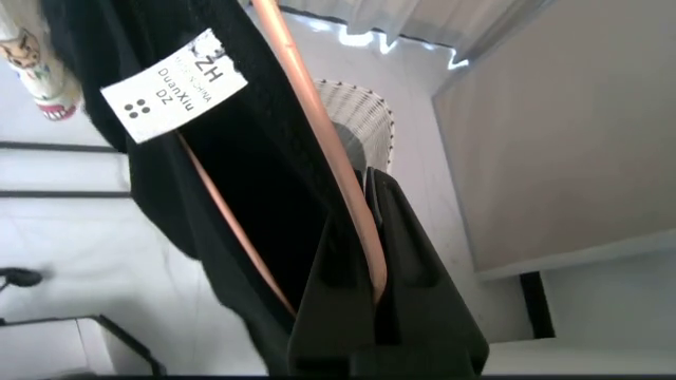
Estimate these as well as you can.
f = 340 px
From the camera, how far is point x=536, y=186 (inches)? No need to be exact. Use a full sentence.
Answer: The range from the camera to point x=536, y=186 is 42 inches.
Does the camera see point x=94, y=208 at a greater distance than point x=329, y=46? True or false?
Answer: false
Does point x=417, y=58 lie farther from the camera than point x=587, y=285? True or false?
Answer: true
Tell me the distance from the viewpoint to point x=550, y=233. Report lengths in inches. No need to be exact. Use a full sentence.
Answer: From the lens, point x=550, y=233 is about 40 inches away.
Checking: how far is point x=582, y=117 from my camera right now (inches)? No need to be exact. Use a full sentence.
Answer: Seen from the camera, point x=582, y=117 lies at a depth of 38 inches.
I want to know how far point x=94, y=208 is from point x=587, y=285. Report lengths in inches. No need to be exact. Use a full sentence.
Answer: The Euclidean distance from point x=94, y=208 to point x=587, y=285 measures 57 inches.
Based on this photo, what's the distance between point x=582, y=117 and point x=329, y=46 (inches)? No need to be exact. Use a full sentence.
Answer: In the real scene, point x=582, y=117 and point x=329, y=46 are separated by 37 inches, point to point.
